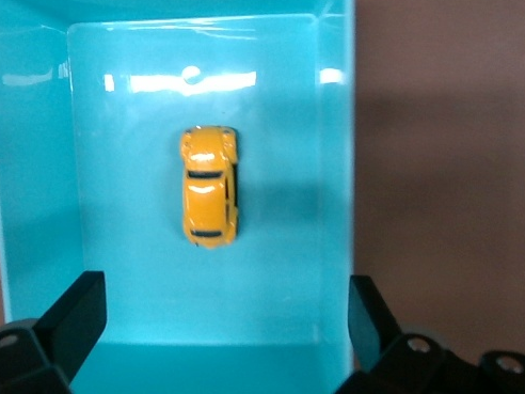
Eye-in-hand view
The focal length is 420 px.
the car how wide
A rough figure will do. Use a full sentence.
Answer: To fit around the car, the fingers should spread 0.04 m.
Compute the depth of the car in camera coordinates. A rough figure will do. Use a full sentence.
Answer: The depth of the car is 0.34 m.
